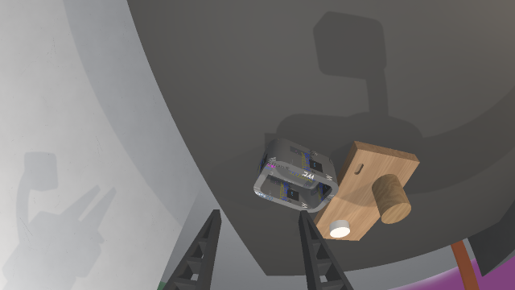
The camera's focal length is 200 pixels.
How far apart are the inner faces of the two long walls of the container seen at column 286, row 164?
Approximately 3.9 centimeters.

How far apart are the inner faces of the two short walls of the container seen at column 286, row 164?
Approximately 6.3 centimeters.

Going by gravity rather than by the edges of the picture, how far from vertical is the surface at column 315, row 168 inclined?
Approximately 0 deg.

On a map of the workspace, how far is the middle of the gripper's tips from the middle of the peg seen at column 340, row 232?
Approximately 17.7 centimeters.

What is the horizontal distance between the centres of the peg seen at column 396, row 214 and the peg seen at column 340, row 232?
Approximately 8.7 centimeters.

